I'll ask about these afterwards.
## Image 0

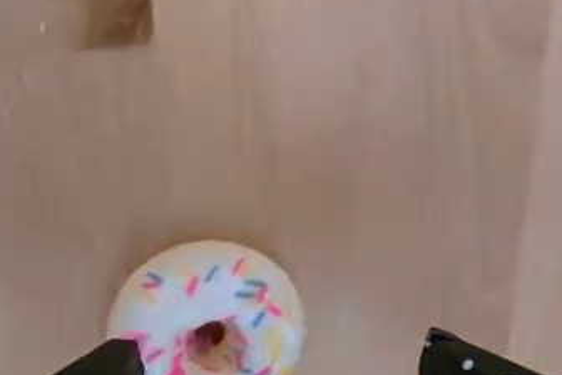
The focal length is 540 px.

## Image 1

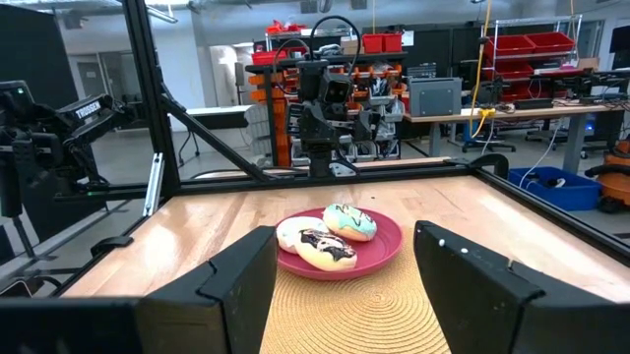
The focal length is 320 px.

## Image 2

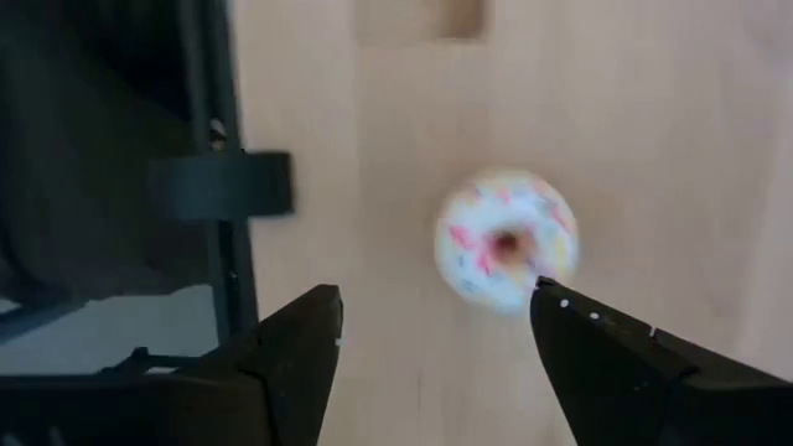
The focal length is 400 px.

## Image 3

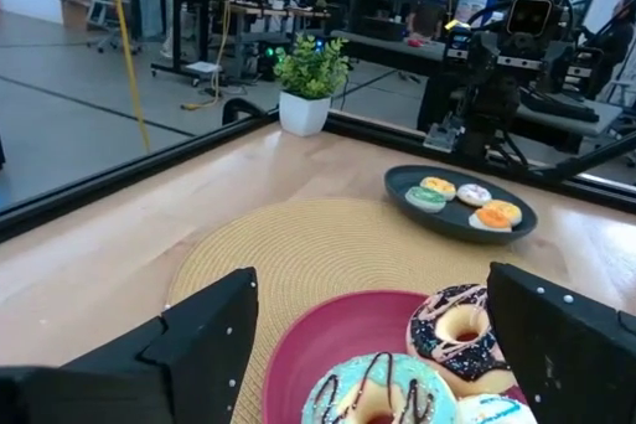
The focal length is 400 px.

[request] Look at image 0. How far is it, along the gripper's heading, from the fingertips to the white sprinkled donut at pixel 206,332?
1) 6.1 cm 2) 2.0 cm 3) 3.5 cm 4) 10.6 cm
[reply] 2
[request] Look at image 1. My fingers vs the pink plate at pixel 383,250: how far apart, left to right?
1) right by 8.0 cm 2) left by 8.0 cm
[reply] 1
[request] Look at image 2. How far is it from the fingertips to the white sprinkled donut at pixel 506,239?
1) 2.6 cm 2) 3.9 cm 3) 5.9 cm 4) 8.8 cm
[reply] 2
